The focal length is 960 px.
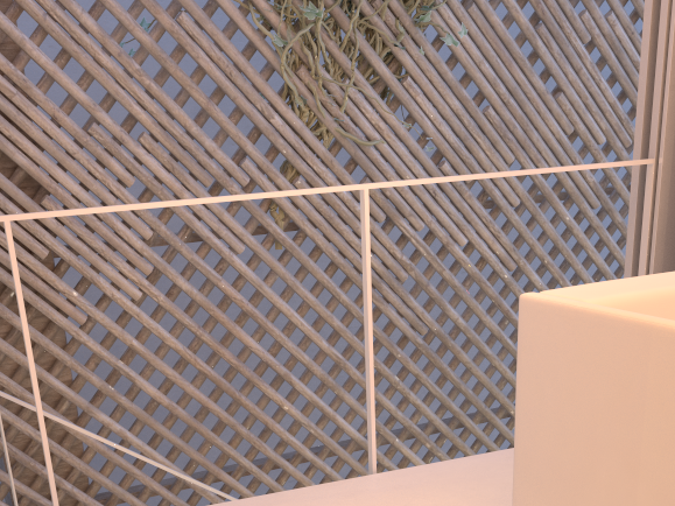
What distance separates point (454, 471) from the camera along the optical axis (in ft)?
5.54

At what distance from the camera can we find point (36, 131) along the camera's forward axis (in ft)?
9.10

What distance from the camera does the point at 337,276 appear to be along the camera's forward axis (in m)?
4.82

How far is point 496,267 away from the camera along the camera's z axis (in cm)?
359

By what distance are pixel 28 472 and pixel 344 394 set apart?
109 cm

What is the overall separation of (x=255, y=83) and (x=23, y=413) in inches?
46.6

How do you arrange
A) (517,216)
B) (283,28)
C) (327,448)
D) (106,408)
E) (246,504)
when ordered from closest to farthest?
1. (246,504)
2. (283,28)
3. (327,448)
4. (517,216)
5. (106,408)

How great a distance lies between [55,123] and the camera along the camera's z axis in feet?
9.37

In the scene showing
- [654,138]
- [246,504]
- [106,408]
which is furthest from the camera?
[106,408]

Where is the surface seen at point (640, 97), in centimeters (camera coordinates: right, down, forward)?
(54, -25, 191)

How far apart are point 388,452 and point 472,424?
0.34 metres

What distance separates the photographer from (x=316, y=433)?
3.27 metres

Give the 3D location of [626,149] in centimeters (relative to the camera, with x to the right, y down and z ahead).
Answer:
(107, -34, 392)

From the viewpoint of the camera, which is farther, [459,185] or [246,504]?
[459,185]

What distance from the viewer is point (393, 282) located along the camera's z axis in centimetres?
338

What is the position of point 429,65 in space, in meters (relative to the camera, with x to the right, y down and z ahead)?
(0.29, -0.55, 3.38)

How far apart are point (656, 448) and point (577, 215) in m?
2.80

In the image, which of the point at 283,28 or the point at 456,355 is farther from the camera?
the point at 456,355

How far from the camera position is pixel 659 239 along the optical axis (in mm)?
1876

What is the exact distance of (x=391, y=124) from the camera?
3.33 m

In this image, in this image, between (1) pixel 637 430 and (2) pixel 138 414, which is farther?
(2) pixel 138 414

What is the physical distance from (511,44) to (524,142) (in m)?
0.31

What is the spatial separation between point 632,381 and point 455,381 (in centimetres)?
241
